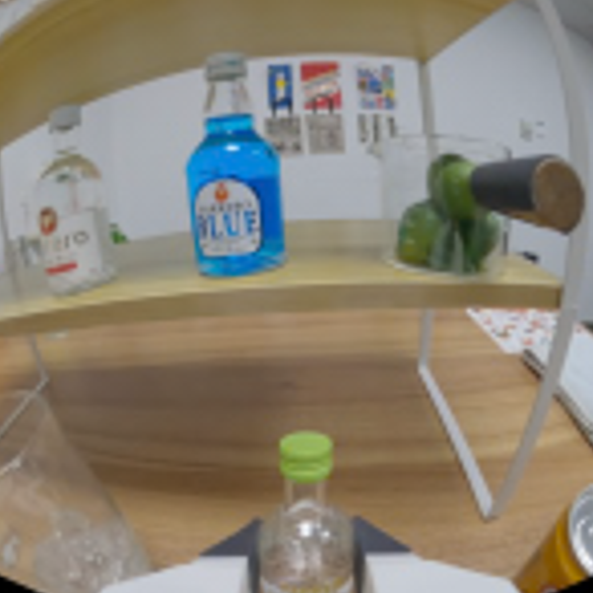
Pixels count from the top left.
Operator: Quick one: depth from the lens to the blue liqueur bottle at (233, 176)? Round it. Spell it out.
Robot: Thirteen centimetres
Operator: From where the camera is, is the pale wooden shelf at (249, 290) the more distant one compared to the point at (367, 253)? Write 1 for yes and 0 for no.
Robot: 0
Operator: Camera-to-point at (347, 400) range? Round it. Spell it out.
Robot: Thirty-two centimetres
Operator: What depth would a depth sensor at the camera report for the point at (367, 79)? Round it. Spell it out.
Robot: One hundred sixty-six centimetres
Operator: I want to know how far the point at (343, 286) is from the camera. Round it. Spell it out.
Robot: Thirteen centimetres
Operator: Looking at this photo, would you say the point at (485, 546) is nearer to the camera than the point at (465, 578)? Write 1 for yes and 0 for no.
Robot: 0
